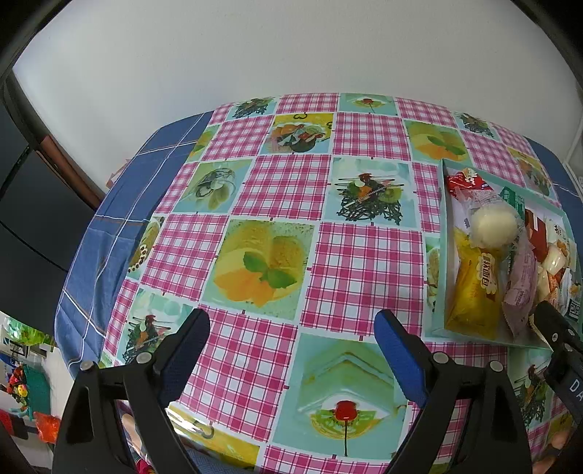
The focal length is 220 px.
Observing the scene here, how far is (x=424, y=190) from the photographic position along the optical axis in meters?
0.26

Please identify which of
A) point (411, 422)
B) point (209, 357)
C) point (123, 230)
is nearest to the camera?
point (411, 422)

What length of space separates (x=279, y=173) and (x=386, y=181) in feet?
0.51

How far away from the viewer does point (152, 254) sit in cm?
30.1

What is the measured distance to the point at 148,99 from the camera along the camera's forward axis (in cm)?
47.7

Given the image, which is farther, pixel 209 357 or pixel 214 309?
pixel 214 309

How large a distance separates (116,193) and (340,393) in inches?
24.65

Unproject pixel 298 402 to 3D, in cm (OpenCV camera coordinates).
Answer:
(0.8, 13.9, 17.2)

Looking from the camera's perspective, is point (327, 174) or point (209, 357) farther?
point (327, 174)

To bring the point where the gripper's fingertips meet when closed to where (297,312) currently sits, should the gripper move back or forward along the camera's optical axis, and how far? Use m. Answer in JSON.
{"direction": "forward", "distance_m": 0.088}

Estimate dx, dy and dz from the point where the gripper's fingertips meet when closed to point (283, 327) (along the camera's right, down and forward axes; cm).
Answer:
(-0.7, 4.1, 8.2)

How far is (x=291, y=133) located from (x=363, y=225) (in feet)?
0.73

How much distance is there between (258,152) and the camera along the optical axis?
353 mm

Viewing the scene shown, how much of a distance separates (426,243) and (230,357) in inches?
9.77

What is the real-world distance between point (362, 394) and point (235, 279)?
181 mm

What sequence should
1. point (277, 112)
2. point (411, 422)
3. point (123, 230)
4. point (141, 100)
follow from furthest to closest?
point (141, 100), point (277, 112), point (123, 230), point (411, 422)

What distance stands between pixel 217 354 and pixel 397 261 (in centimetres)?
21.6

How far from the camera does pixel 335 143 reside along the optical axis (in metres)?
0.32

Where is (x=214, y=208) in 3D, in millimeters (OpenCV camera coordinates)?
(-112, -62, 312)

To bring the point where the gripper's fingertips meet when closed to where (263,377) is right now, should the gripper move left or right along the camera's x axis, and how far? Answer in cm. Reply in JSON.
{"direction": "left", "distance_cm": 2.6}

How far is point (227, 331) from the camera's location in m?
0.22

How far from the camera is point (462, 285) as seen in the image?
159 mm

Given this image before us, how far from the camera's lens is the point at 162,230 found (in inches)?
12.58

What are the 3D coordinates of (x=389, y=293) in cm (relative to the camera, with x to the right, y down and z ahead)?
(10.0, 4.3, 20.8)

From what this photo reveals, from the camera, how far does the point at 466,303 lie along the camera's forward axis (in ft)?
0.48

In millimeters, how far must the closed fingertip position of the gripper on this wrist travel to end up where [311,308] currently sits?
93

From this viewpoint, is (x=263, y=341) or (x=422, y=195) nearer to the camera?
(x=263, y=341)
